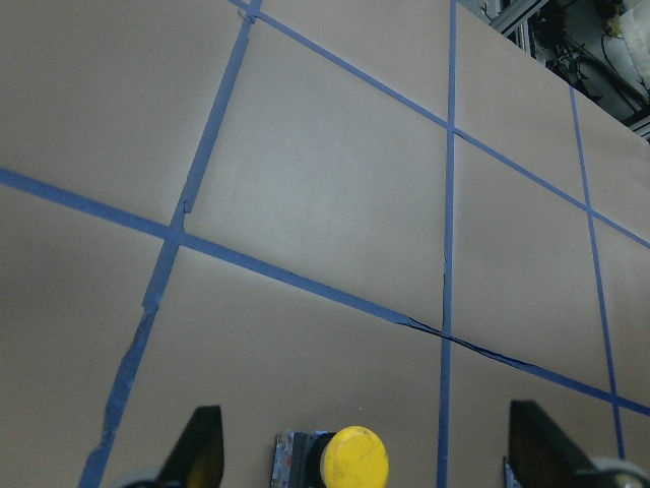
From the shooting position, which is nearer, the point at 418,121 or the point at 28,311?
the point at 28,311

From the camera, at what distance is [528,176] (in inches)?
22.12

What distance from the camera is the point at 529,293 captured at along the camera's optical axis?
0.48 metres

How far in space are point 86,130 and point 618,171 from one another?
2.301 feet

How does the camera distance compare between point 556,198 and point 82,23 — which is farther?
point 556,198

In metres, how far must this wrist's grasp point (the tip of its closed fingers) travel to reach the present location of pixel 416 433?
0.22

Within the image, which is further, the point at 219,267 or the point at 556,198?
the point at 556,198

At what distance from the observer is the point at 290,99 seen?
40.9 cm

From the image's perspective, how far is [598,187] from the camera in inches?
25.41

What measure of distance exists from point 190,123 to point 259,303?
142 mm

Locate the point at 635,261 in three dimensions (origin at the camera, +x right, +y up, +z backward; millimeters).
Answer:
(408, -23, -624)

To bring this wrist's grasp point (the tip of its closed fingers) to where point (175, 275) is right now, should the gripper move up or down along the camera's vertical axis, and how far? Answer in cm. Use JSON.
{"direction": "up", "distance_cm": 3.8}

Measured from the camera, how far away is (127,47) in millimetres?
344

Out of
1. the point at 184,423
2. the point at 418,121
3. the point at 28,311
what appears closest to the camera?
the point at 28,311

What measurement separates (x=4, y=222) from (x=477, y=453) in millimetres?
369

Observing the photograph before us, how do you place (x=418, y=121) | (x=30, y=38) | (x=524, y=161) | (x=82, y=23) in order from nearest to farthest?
1. (x=30, y=38)
2. (x=82, y=23)
3. (x=418, y=121)
4. (x=524, y=161)

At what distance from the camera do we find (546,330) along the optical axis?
1.564 ft

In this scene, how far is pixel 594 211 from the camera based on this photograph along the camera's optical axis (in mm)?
615

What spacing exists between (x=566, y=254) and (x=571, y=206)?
79 millimetres

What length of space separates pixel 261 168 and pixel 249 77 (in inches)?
3.33

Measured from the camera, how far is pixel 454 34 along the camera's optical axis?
59.1cm

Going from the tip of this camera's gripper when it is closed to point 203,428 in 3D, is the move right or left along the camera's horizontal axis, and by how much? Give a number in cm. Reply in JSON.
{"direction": "left", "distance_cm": 4.6}

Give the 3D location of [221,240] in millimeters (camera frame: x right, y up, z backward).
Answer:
(-73, 3, -328)

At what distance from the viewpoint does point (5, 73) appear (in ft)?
0.96

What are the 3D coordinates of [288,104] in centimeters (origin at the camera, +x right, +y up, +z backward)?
(-3.3, 12.0, -40.6)

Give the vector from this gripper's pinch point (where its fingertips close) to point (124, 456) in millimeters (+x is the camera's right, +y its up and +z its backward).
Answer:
(-121, -57, -94)

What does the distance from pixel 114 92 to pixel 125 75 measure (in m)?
0.02
